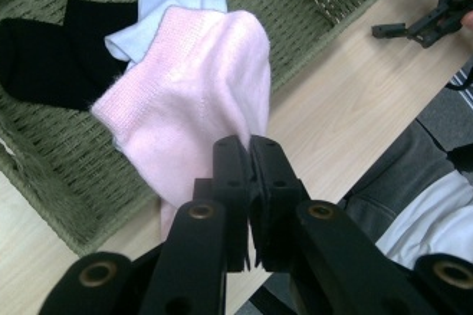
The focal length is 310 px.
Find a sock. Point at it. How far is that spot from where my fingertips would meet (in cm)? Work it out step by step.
Where the fingertips would meet: pixel (241, 163), depth ~ 11.4 cm
Sock: pixel (42, 76), depth ~ 31.0 cm
Ahead = object depth - fingertip depth = 31.0 - 11.4 = 19.6 cm
Right of the fingertips ~ -18.2 cm
Down from the fingertips ~ -7.3 cm
Straight-line distance = sqrt(ahead**2 + right**2 + down**2) = sqrt(19.6**2 + (-18.2)**2 + (-7.3)**2) = 27.7 cm
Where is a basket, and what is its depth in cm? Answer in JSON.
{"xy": [45, 143], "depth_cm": 31.4}
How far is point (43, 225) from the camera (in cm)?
31.3
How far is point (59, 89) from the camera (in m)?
0.315
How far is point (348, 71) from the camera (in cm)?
41.3
